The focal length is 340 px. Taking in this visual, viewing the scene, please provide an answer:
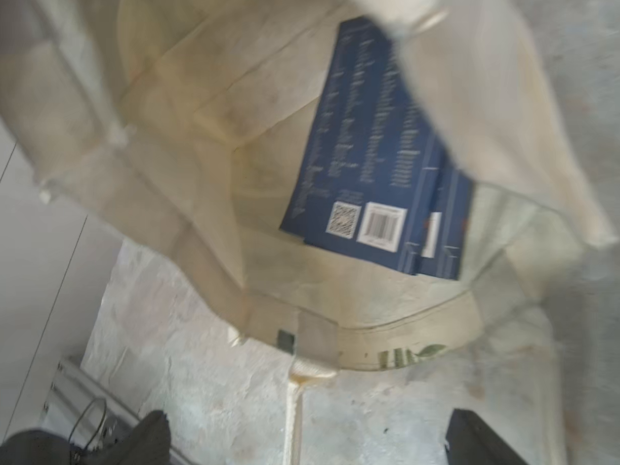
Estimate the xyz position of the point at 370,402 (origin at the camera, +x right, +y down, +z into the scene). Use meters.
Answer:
(0.044, 0.115, 0.251)

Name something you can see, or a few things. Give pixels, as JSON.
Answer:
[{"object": "rope handle", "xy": [293, 433]}]

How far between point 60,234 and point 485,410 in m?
0.656

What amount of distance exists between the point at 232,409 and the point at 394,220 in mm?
234

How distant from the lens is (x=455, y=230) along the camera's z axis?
22.4 cm

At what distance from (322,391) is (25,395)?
0.563 metres

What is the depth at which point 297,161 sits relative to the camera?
29.6 cm

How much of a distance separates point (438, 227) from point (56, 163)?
0.208 m

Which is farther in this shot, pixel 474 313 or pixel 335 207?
pixel 335 207

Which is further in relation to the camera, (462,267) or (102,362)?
(102,362)

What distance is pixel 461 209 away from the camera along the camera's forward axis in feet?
0.739

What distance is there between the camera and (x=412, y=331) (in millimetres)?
231

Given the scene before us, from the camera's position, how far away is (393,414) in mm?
238

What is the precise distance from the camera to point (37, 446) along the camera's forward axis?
0.289 m

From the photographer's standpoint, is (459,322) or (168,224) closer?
(168,224)

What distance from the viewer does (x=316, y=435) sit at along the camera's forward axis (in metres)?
0.271

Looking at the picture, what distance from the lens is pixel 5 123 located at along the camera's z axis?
0.438ft

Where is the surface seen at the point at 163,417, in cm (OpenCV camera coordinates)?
(-3.9, 4.6, 9.1)
